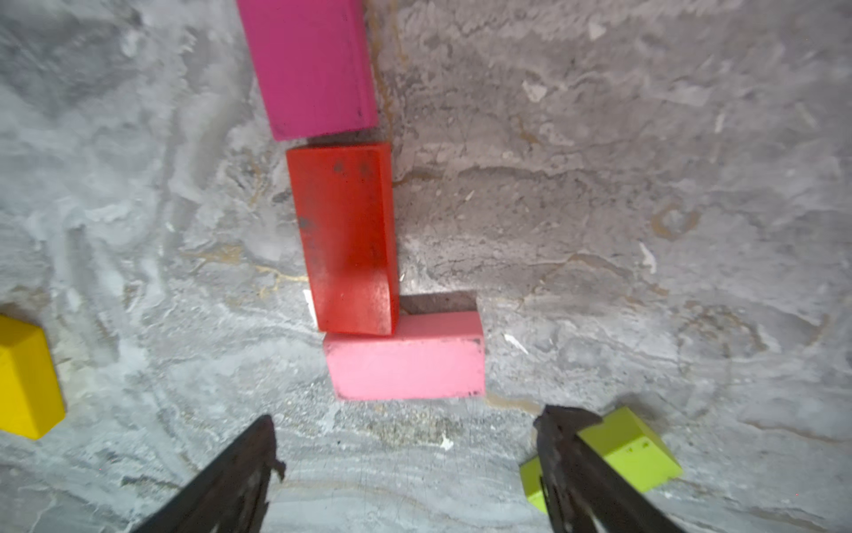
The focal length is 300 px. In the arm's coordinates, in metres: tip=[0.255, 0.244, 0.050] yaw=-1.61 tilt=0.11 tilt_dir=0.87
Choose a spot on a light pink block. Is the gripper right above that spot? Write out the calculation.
Light pink block: at (405, 364)
Spot straight below the gripper: (415, 382)
Gap right in the picture ~ -0.004 m
Gap up in the picture ~ 0.009 m
Picture right, in the arm's axes = (cos(yaw), sin(yaw)) = (cos(-1.61), sin(-1.61)) = (-0.039, -0.999)
Picture up, in the arm's axes = (-sin(yaw), cos(yaw)) = (0.999, -0.039)
Move = gap right * picture right + gap up * picture up = -0.004 * (-0.039, -0.999) + 0.009 * (0.999, -0.039) = (0.009, 0.004) m
Goal = tip + move = (0.255, 0.244) + (0.009, 0.004) = (0.264, 0.248) m
Distance to move = sqrt(0.009**2 + 0.004**2) = 0.010 m
Lined up (within 0.02 m)? 0.010 < 0.02, so yes
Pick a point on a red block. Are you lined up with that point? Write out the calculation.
Red block: at (345, 236)
Spot straight below the gripper: (415, 382)
Gap right in the picture ~ -0.023 m
Gap up in the picture ~ 0.055 m
Picture right, in the arm's axes = (cos(yaw), sin(yaw)) = (cos(-1.61), sin(-1.61)) = (-0.039, -0.999)
Picture up, in the arm's axes = (-sin(yaw), cos(yaw)) = (0.999, -0.039)
Move = gap right * picture right + gap up * picture up = -0.023 * (-0.039, -0.999) + 0.055 * (0.999, -0.039) = (0.056, 0.021) m
Goal = tip + move = (0.255, 0.244) + (0.056, 0.021) = (0.311, 0.265) m
Distance to move = sqrt(0.056**2 + 0.021**2) = 0.060 m
Lined up (within 0.02 m)? 0.060 >= 0.02, so no
